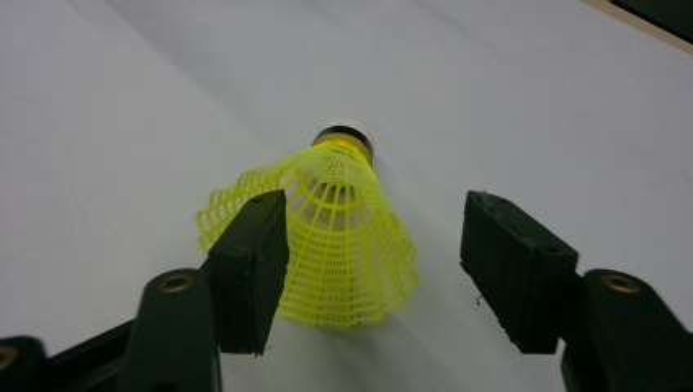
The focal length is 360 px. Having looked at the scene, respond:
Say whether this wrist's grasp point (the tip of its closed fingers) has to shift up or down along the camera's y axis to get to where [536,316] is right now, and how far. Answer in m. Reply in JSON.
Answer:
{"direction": "down", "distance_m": 0.018}

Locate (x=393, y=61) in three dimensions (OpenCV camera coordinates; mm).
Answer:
(29, -82, 215)

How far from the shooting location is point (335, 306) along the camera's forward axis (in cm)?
12.5

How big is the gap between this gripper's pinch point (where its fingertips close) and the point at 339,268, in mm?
30

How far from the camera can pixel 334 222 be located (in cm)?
14.4

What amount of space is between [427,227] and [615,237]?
93 mm

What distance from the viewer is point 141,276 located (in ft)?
0.410

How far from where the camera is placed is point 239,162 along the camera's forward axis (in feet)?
0.519

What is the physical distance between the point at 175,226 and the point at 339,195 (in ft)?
0.213

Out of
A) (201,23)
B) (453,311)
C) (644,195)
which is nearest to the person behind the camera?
(453,311)

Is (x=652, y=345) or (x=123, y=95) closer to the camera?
(x=652, y=345)

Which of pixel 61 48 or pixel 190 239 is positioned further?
pixel 61 48

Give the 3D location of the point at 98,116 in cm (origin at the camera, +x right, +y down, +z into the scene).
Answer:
(-11.2, -3.6, 16.0)

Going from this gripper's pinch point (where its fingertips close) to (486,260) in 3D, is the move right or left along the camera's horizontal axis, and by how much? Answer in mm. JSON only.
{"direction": "right", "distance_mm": 25}

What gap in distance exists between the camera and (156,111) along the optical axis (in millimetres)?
167

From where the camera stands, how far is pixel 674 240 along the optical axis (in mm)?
170

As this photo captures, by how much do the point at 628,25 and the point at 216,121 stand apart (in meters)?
0.329

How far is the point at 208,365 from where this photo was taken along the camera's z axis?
46 millimetres

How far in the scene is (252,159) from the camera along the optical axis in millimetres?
160

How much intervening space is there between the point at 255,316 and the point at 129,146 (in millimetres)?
124

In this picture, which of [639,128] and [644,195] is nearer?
[644,195]

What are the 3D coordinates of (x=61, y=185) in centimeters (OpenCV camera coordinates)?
(-11.3, -0.4, 13.9)

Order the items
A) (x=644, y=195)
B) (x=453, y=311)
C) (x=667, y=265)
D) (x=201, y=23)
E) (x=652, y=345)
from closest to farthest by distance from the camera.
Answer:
(x=652, y=345)
(x=453, y=311)
(x=667, y=265)
(x=644, y=195)
(x=201, y=23)

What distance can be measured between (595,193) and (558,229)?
37 millimetres

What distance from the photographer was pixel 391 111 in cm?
19.1

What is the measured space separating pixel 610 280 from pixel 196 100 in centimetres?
17.5

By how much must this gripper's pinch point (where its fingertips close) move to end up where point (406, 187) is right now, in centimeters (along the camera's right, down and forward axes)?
(1.9, -1.0, 5.2)
